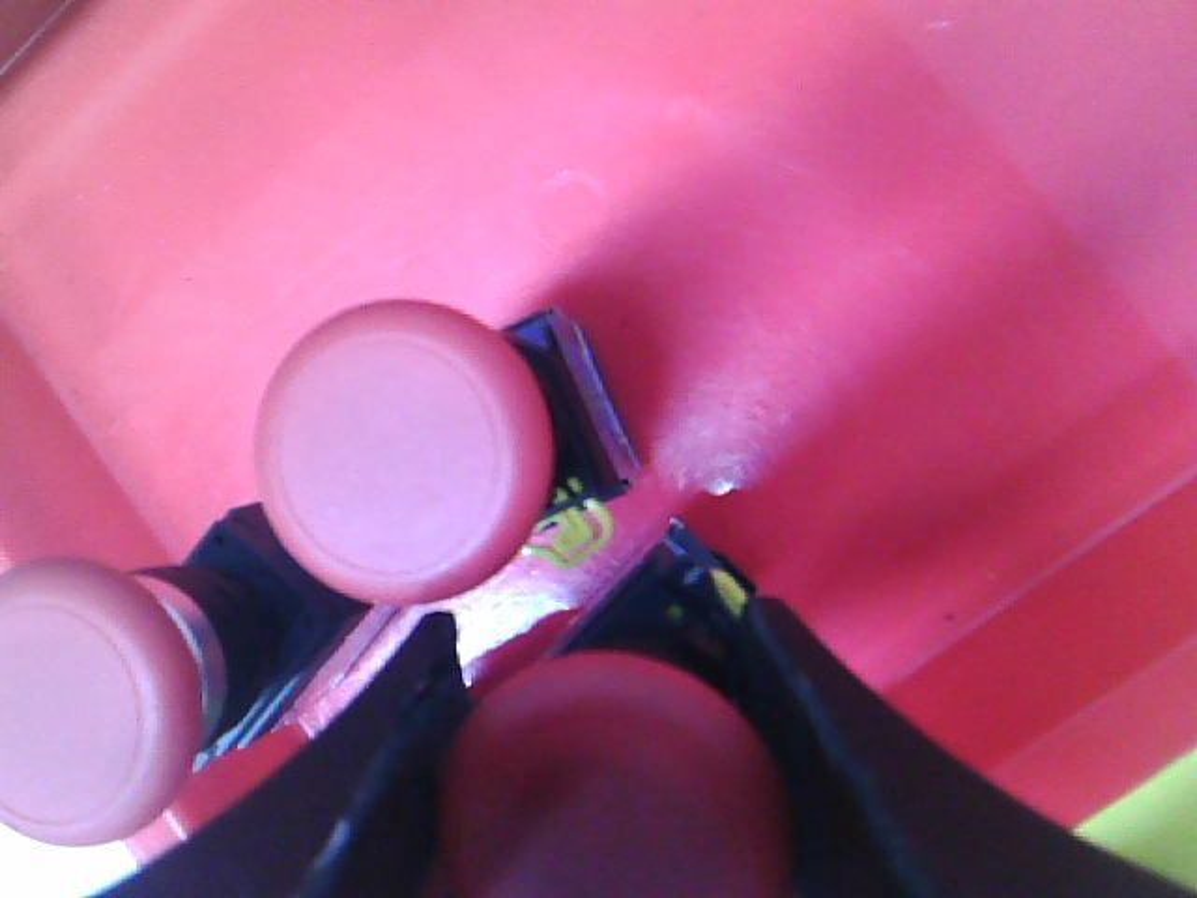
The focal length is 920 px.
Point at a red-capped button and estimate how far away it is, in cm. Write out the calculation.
Location: (404, 425)
Opposite edges: (404, 302), (404, 603)
Apparent size = 603 − 302 = 301 px
Real size ≈ 3.6 cm
Distance from the camera = focal length × real size ÷ apparent size = 920 × 3.6 ÷ 301 = 11.0 cm
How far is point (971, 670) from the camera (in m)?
0.161
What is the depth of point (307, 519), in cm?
11.2
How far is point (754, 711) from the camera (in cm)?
10.2
